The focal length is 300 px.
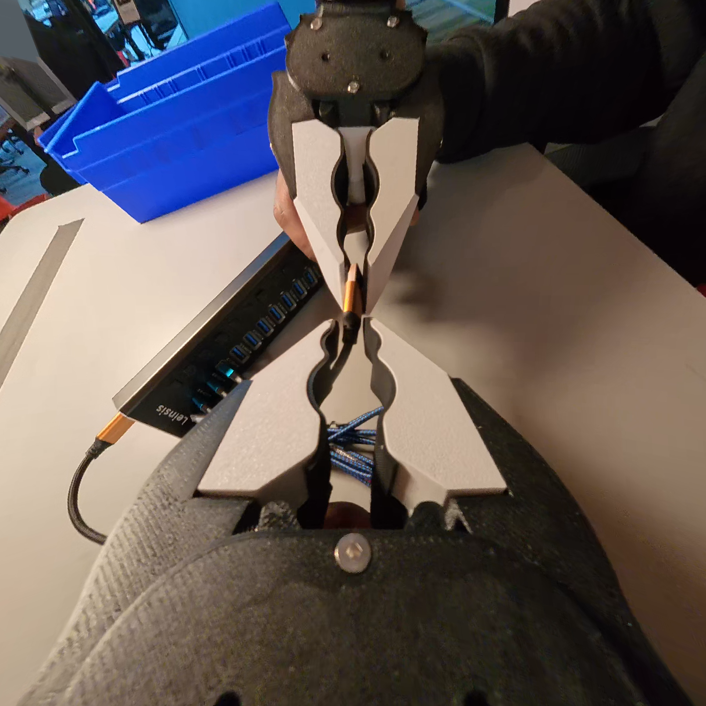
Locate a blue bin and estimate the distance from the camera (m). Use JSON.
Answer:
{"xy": [172, 134], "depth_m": 0.320}

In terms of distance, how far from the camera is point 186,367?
0.625 ft

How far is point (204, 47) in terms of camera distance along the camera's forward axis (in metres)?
0.41

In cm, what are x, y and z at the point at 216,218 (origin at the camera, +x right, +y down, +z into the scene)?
(-16.6, -16.3, 36.0)

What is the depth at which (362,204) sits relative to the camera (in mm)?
199

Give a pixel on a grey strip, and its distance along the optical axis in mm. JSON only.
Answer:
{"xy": [34, 286], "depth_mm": 386}

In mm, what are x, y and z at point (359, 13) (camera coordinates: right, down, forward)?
(4, -177, 155)

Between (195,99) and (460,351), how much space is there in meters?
0.36

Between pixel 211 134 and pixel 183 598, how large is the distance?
0.42 meters

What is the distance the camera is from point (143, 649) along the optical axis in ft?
0.13

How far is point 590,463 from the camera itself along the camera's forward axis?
15.0 cm

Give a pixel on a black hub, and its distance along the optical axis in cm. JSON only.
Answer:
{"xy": [214, 366], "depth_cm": 20.5}

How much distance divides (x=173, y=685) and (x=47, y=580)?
0.818ft

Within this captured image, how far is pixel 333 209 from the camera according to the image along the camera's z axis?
0.490 feet

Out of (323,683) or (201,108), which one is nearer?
(323,683)

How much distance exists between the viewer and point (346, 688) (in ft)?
0.12

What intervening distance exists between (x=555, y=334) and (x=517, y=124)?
0.710 feet

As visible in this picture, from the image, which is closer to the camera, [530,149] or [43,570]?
[43,570]

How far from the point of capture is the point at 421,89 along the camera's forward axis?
0.15m

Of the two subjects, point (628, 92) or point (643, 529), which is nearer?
point (643, 529)
